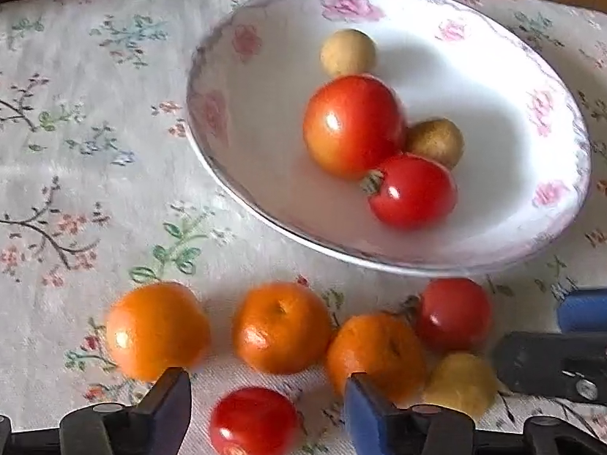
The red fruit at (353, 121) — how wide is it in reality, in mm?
About 41 millimeters
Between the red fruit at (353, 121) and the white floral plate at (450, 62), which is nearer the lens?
The red fruit
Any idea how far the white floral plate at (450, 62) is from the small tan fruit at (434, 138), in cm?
About 8.3 centimeters
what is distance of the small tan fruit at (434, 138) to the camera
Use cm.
About 21.4 centimeters
